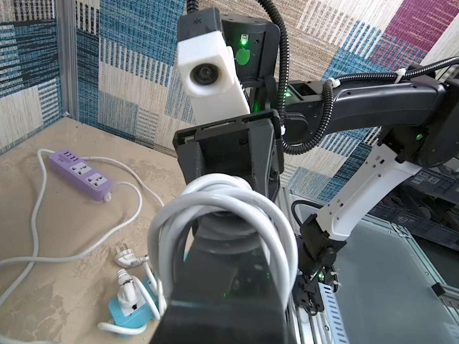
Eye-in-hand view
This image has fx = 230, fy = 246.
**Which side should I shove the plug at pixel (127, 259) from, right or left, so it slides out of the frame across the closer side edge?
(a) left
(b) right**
b

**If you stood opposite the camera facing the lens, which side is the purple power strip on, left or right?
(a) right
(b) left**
a

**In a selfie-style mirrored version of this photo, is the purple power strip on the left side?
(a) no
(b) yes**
a

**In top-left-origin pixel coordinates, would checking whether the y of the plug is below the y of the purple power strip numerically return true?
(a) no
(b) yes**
a

